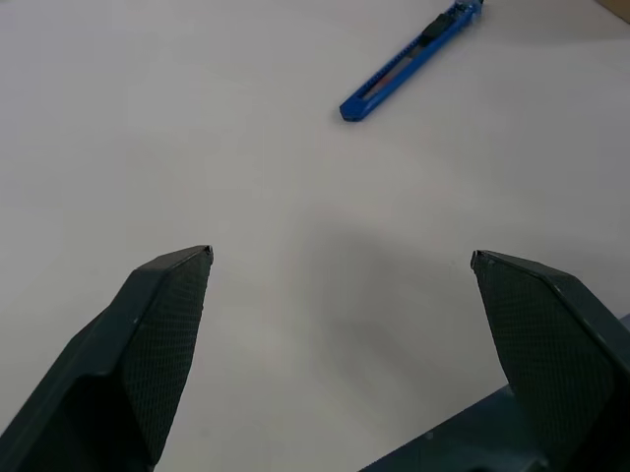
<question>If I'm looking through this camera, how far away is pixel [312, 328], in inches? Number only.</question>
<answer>5.4</answer>
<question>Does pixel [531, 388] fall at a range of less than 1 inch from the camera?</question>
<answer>No</answer>
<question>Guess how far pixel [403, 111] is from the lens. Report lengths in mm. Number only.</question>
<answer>195</answer>
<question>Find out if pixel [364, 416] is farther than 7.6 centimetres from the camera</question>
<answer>Yes</answer>
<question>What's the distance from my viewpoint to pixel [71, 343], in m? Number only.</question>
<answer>0.060</answer>
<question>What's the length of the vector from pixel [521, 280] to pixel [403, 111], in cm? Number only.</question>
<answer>13.7</answer>
